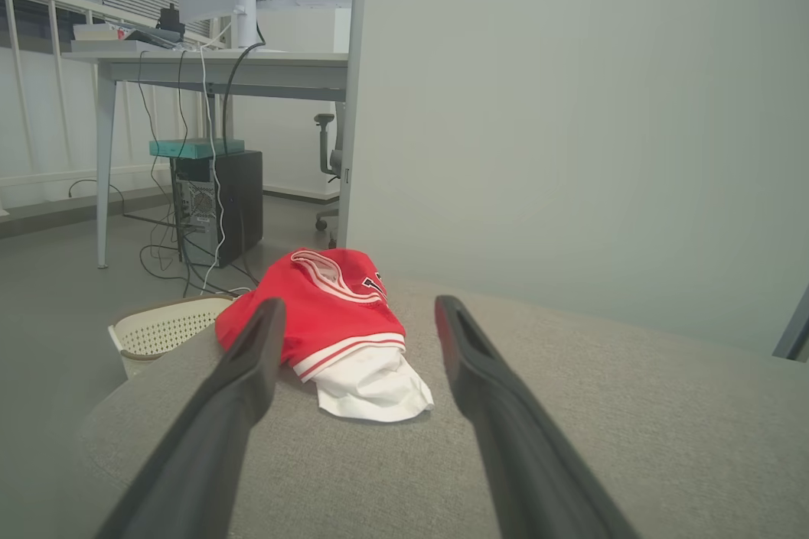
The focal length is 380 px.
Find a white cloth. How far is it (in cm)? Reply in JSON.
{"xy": [371, 388], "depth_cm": 32.5}
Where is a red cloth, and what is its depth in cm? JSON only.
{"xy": [340, 319], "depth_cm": 39.2}
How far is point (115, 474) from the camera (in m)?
0.280
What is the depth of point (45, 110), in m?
1.887
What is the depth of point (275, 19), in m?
2.640
